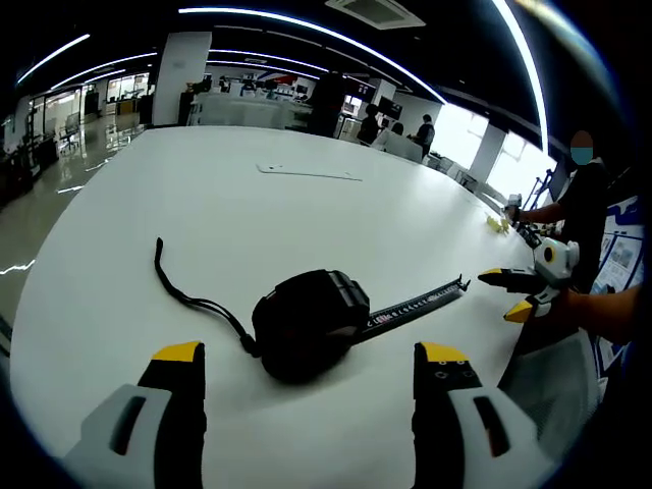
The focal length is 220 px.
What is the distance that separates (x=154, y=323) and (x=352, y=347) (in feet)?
0.636

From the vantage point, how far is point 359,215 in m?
0.414

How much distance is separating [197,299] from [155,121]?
16.642 ft

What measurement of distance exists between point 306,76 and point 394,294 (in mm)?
6946

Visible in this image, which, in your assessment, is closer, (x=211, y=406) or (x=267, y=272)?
(x=211, y=406)

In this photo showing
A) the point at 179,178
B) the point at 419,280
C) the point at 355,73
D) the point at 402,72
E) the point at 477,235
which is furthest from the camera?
the point at 355,73

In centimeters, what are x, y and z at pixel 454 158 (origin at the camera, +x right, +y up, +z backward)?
(374.5, 249.9, -468.3)

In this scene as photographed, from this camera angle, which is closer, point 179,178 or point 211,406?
point 211,406

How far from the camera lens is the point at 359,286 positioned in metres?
0.156

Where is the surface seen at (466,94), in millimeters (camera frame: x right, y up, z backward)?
(3763, 3963, -3417)

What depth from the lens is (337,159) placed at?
0.726 m

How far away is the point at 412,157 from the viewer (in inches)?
64.02

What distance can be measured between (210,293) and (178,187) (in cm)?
25.3

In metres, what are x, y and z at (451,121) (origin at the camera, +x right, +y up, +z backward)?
(3.815, 3.659, -4.498)

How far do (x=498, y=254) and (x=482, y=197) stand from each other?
3.262 metres

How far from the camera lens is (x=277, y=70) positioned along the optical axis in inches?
178.06

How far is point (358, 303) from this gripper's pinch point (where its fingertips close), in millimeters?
37

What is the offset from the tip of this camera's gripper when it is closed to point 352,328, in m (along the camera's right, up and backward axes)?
(0.020, 0.003, -0.027)

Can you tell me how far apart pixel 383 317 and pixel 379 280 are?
0.224 ft

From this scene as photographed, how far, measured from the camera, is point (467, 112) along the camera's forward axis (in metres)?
4.013

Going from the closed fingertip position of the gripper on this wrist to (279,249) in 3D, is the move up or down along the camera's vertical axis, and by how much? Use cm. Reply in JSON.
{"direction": "up", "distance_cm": 5.8}

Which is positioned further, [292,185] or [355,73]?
[355,73]

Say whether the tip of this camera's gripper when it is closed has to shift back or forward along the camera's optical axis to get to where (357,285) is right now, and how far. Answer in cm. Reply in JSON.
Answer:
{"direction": "forward", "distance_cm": 4.0}

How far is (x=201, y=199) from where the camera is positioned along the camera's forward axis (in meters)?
0.315

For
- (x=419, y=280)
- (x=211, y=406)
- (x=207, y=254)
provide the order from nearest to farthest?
(x=211, y=406)
(x=207, y=254)
(x=419, y=280)

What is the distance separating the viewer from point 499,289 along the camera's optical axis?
36.7cm

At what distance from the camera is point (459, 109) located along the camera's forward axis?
4142mm
